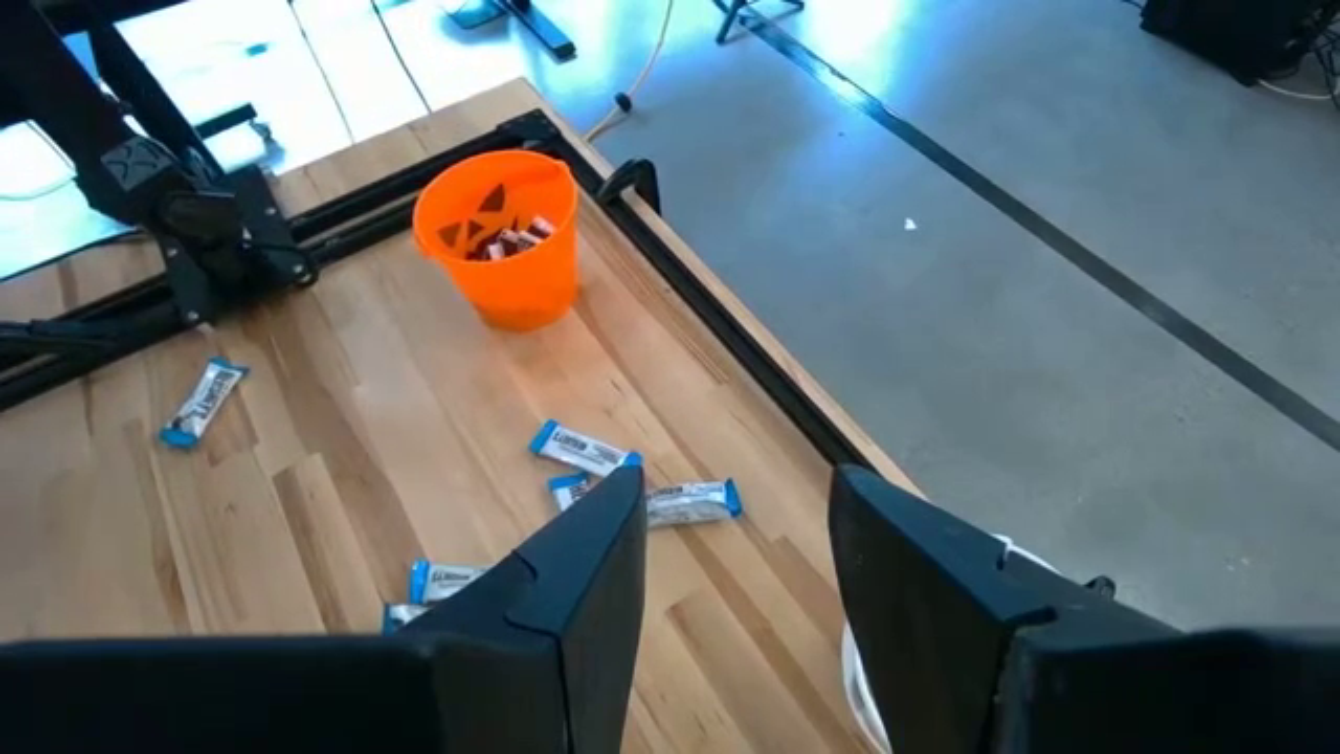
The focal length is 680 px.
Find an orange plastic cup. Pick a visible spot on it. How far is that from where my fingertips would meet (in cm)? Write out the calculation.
Where the fingertips would meet: at (749, 492), depth ~ 10.9 cm
Orange plastic cup: at (509, 187), depth ~ 67.4 cm
Ahead = object depth - fingertip depth = 67.4 - 10.9 = 56.5 cm
Right of the fingertips ~ -18.4 cm
Down from the fingertips ~ -20.7 cm
Straight-line distance = sqrt(ahead**2 + right**2 + down**2) = sqrt(56.5**2 + (-18.4)**2 + (-20.7)**2) = 62.9 cm
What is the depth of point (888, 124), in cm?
218.4
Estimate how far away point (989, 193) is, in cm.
199.0
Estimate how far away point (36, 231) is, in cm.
92.6
